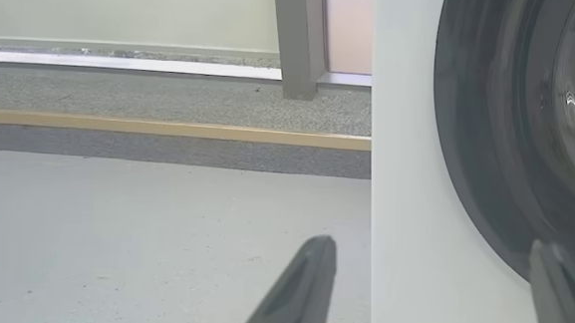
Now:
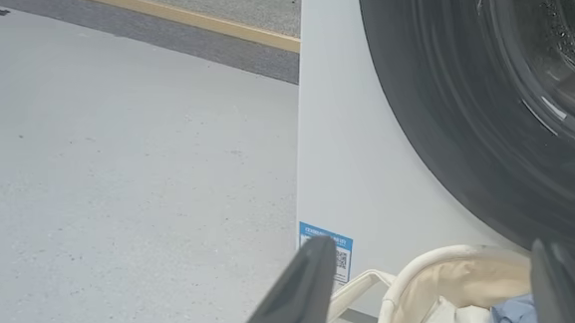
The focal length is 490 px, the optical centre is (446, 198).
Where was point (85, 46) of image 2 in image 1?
[57, 175]
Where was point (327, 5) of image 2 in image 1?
[398, 142]
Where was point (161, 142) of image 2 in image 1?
[176, 265]
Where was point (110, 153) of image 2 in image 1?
[127, 289]
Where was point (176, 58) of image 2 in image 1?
[156, 169]
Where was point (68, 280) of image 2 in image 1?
out of view
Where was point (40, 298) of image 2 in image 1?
out of view
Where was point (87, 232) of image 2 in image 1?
out of view
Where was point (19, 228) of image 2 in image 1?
out of view
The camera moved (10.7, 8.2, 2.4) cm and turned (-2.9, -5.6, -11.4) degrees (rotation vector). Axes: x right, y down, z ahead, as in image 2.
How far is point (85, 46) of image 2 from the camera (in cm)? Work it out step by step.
In image 1: (57, 175)
Lens distortion: too large to triangulate
Depth ≈ 104.1 cm
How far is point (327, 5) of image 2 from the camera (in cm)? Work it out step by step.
In image 1: (398, 142)
Lens distortion: small
Without the rotation = (398, 142) rotated by (2.9, 5.6, 11.4) degrees = (460, 113)
Shift in x = 460 − 327 = 133 px
Pixels from centre = 460 − 446 = 14 px
Depth = (focal length × move right − pixels from centre × move ahead) / shift = (490 × 10.7 − 14 × 2.4) / 133 = (5243 − 33.6) / 133 = 5209.4 / 133 = 39.2 cm
